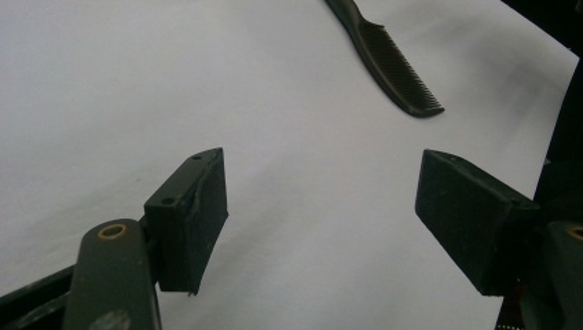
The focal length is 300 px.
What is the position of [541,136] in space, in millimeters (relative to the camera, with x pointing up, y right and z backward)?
(28, 249, -296)

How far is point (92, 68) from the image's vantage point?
0.554 feet

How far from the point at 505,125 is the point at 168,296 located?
317mm

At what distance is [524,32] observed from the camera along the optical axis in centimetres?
42.7

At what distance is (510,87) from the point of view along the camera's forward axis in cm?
32.9

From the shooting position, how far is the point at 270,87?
8.17 inches

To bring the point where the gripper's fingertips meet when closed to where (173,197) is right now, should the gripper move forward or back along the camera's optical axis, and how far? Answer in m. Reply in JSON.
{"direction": "back", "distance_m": 0.044}

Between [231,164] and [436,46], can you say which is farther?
[436,46]

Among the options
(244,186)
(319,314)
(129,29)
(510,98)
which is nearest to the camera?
(319,314)

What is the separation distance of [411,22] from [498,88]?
4.63 inches

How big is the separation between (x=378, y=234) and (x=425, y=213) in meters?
0.07

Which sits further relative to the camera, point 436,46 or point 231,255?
point 436,46

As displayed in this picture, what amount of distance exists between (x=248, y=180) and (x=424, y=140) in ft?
0.48

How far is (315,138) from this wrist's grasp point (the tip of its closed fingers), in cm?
8.7

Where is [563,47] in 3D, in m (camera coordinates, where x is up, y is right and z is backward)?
(0.175, 0.403, -0.441)

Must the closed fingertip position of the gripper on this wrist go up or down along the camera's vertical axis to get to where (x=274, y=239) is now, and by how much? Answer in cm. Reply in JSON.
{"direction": "down", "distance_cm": 3.6}

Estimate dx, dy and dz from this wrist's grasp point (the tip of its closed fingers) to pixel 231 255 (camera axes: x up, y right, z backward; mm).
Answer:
(-41, -38, -29)

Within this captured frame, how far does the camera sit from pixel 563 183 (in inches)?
11.04

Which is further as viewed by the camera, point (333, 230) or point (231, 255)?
point (333, 230)

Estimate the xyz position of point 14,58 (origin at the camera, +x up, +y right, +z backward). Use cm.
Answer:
(5.6, -14.6, -15.6)

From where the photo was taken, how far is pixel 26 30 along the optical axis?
0.17 m

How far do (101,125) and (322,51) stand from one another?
0.17 metres

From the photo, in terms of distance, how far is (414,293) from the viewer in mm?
162

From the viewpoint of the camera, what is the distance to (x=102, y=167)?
0.14 metres

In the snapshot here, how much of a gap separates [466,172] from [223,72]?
0.535 ft

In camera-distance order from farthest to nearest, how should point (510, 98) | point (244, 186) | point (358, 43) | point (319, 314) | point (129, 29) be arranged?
1. point (510, 98)
2. point (358, 43)
3. point (129, 29)
4. point (244, 186)
5. point (319, 314)

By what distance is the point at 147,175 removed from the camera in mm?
147
